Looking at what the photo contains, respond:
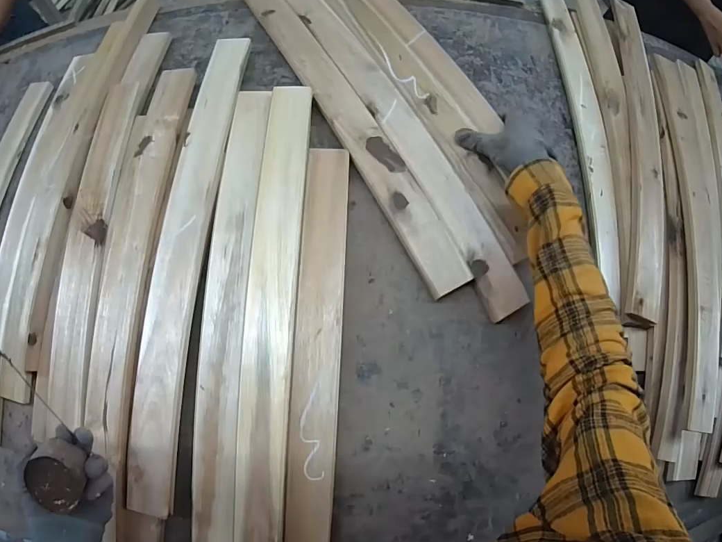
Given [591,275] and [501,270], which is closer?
[591,275]

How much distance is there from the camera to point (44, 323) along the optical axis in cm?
41.3

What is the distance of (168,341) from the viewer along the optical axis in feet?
1.32

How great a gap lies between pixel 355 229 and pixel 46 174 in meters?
0.43

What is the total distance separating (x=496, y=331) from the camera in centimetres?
47.5

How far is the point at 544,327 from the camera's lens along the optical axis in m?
0.38

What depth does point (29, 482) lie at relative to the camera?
0.788 feet

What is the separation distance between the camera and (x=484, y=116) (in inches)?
20.26

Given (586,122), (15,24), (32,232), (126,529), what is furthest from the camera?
(15,24)

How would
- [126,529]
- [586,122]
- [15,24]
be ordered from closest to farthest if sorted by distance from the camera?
1. [126,529]
2. [586,122]
3. [15,24]

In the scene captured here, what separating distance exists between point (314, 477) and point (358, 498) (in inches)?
2.33

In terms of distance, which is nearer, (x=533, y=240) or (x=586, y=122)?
(x=533, y=240)

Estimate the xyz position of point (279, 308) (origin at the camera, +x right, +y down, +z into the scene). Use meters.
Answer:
(-0.081, 0.038, 0.421)

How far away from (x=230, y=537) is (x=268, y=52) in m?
0.63

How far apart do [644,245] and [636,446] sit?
1.014ft

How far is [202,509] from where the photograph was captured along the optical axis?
37.6cm

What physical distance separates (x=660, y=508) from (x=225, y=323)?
42.3cm

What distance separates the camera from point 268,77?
0.54 meters

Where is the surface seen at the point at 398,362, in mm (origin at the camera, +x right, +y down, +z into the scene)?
(41, 99, 459)

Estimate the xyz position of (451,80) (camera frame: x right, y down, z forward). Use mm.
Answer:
(125, -256, 526)

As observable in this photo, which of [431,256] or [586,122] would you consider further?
[586,122]

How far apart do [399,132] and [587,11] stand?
1.529ft

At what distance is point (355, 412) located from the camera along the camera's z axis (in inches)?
17.37
